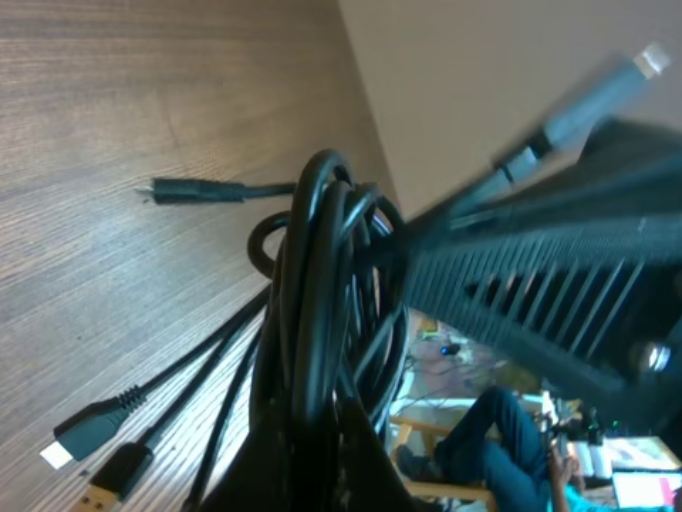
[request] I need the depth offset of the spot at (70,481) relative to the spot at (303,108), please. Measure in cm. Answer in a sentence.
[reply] That's about -32.8 cm.
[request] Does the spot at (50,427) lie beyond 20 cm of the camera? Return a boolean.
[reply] True
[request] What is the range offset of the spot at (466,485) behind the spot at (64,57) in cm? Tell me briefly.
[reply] Roughly 133.8 cm farther from the camera.
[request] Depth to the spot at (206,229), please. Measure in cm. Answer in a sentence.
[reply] It's about 43.8 cm away.
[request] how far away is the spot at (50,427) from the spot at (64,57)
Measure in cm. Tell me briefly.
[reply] Roughly 26.6 cm in a straight line.
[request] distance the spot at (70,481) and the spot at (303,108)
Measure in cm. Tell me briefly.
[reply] roughly 49.7 cm
